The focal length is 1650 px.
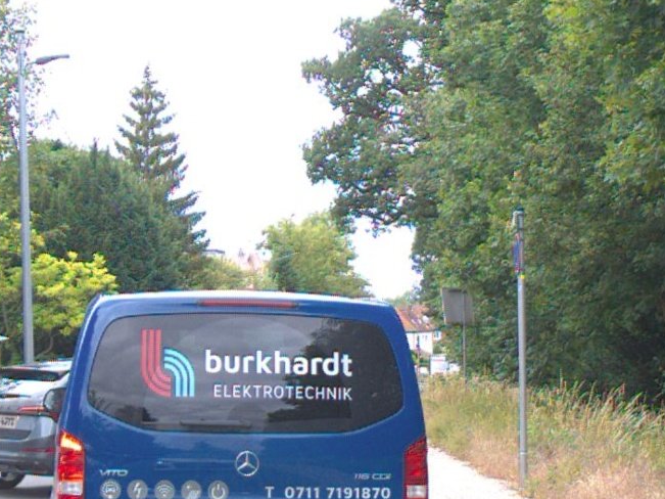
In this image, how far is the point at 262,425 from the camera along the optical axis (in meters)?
7.56

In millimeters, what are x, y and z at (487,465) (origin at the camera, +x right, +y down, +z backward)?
(1948, 2585, -20688)

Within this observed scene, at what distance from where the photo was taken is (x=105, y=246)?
5870 cm

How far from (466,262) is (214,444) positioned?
31275 mm

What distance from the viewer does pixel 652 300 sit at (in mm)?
25085

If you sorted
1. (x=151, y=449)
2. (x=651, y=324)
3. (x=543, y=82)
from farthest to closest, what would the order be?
1. (x=651, y=324)
2. (x=543, y=82)
3. (x=151, y=449)

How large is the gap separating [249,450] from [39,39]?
30.2 m

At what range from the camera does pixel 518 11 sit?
25730 millimetres

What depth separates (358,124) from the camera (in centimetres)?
8050

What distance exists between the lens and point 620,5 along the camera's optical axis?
15.1 metres

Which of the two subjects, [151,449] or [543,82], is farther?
[543,82]

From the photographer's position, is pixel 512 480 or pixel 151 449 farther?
pixel 512 480

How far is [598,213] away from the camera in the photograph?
23.1 metres

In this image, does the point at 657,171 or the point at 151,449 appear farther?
the point at 657,171

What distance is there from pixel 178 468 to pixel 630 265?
644 inches

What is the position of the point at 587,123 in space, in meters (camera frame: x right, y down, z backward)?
(3.48, -1.63, -22.82)

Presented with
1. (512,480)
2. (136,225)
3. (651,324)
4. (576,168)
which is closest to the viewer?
(512,480)

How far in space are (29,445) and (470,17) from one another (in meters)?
12.6

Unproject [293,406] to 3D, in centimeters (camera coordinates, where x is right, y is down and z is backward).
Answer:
(-18, 69, -761)

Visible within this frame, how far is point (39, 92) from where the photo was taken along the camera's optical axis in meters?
36.8

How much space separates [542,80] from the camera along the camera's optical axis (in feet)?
75.7

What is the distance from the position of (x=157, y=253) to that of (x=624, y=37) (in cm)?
4555

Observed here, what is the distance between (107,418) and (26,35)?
26.7 meters
